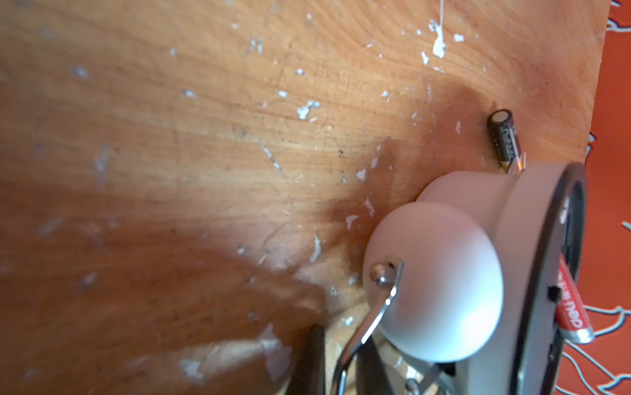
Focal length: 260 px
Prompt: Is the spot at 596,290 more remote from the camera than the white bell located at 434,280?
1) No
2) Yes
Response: 2

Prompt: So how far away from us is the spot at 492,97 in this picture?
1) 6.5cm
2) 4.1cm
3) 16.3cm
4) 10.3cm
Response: 3

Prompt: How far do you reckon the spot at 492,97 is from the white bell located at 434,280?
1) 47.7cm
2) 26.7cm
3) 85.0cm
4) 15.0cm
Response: 4

